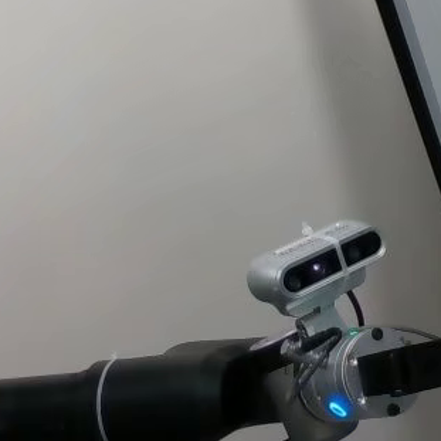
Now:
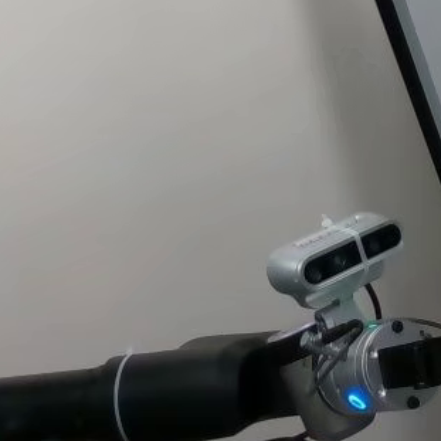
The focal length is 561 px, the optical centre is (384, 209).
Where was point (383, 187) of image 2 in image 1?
[379, 193]
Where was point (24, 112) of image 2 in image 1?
[21, 114]
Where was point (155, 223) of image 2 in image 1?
[151, 226]
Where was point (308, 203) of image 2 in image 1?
[305, 207]
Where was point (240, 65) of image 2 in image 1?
[239, 71]
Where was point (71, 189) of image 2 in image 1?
[67, 191]
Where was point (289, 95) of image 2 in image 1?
[288, 101]
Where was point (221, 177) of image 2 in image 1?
[219, 181]
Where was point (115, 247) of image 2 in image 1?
[111, 250]
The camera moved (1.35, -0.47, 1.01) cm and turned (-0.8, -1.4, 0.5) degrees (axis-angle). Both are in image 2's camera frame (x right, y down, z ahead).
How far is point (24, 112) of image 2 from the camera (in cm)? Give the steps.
Match in image 1: (21, 114)
Lens distortion: too large to triangulate
Depth ~ 77.6 cm
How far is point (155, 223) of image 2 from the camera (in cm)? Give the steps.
Match in image 1: (151, 226)
Lens distortion: small
With the camera's turn undone = (151, 226) rotated by (0.8, 1.4, -0.5) degrees = (167, 220)
Parallax in x = 167 - 155 = 12 px
Pixels from centre = 167 - 384 = -217 px
Depth = (focal length * move right - pixels from centre * move ahead) / parallax = (561 * 1.35 - (-217) * 1.01) / 12 = (757.35 - (-219.17)) / 12 = 976.52 / 12 = 81.4 cm
